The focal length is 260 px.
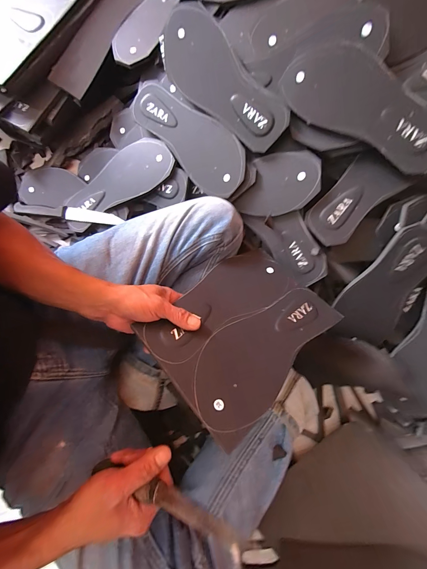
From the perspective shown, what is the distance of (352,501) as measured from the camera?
453 mm

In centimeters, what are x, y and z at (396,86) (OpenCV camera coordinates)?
(25.1, -27.5, 34.6)

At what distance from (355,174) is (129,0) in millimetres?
525

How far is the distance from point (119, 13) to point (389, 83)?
48.2 centimetres

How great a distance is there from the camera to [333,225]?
435mm

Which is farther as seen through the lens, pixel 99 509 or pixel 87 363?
pixel 87 363

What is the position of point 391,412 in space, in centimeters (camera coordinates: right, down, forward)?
(32.1, 22.6, 51.0)

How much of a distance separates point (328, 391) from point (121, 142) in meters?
0.627

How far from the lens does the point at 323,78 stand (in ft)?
1.186

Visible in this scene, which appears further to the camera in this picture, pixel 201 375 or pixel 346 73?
pixel 346 73

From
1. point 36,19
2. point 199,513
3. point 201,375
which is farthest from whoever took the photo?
point 36,19

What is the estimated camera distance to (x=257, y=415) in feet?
0.970

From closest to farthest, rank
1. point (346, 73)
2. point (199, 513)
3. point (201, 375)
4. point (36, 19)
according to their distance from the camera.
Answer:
point (199, 513)
point (201, 375)
point (346, 73)
point (36, 19)

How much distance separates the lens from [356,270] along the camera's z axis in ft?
1.554

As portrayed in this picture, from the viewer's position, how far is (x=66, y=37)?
426mm

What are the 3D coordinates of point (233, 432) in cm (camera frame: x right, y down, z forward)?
(1.9, 14.9, 28.3)

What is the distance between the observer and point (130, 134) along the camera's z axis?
0.484 meters

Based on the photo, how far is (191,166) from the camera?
17.84 inches

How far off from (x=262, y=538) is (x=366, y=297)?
44.1 centimetres

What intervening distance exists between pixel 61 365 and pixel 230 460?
10.90 inches

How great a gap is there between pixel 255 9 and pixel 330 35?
133mm

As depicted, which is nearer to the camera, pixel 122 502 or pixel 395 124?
pixel 122 502

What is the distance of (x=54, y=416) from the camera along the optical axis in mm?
376
